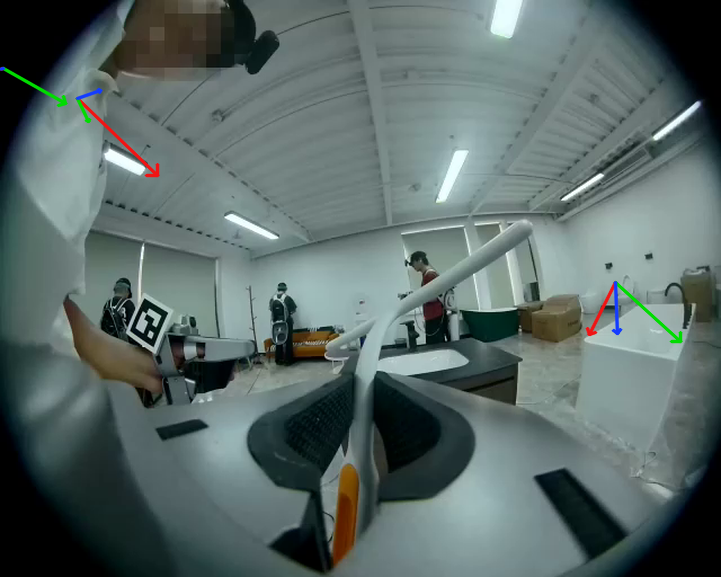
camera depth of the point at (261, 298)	14 feet
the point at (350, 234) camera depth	13 feet
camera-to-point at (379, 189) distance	9 feet
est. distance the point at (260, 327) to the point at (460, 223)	19 feet
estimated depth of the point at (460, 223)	12 feet
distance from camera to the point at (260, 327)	14 feet
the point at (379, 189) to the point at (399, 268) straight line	6 feet
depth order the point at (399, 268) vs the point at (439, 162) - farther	The point at (399, 268)
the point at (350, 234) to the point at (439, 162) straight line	8 feet
